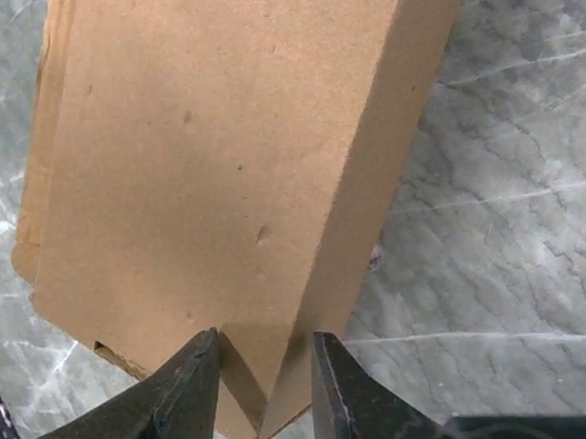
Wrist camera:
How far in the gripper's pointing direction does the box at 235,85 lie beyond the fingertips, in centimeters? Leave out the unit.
4
